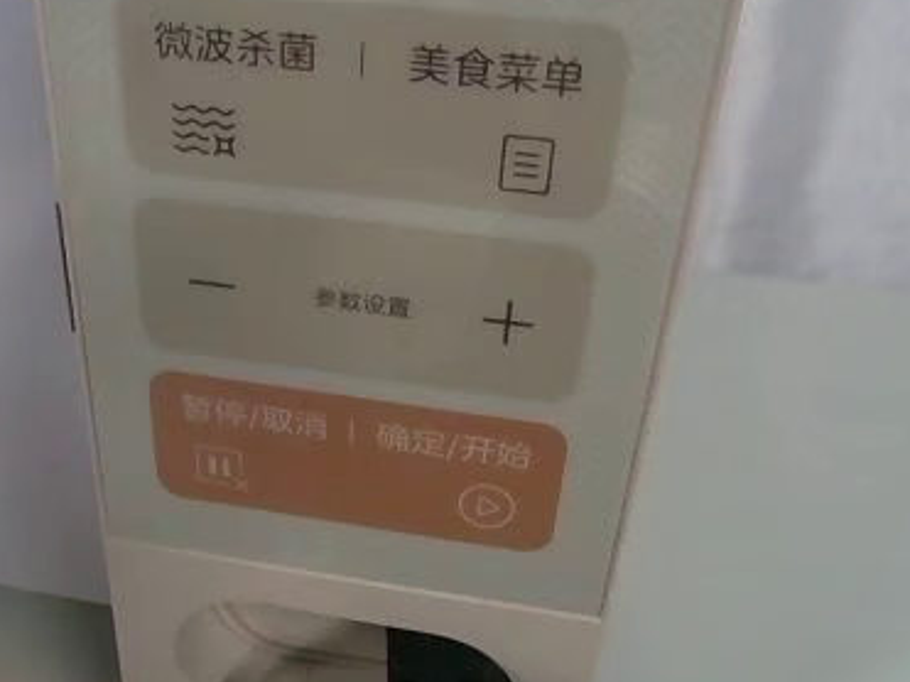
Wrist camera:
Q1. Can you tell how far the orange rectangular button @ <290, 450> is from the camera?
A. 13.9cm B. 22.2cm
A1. A

